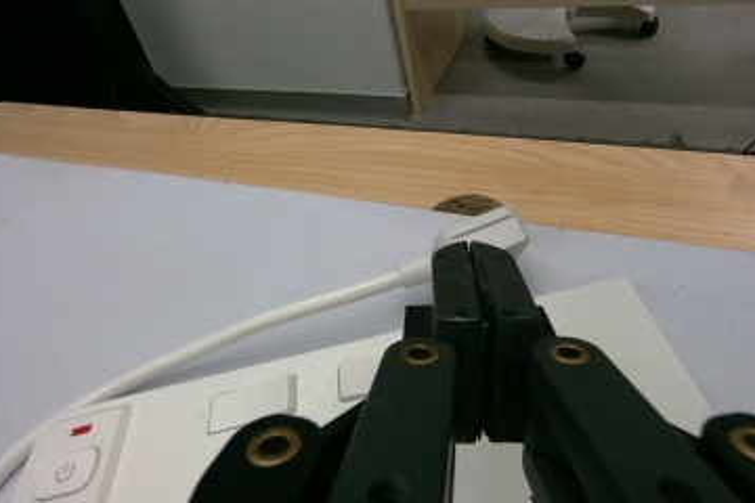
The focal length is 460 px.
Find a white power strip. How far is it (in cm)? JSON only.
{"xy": [128, 449], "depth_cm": 14.6}
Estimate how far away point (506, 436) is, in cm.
7.8
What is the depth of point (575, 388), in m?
0.061
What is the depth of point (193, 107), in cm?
138.9
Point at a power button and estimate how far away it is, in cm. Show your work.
Position in the image: (68, 470)
Opposite edges: (35, 482), (98, 465)
Span in the image = √((98 - 35)² + (482 - 465)²) = 65 px
Physical span ≈ 1.9 cm
Depth = focal length · physical span / span in the image = 460 · 1.9 / 65 = 13.4 cm
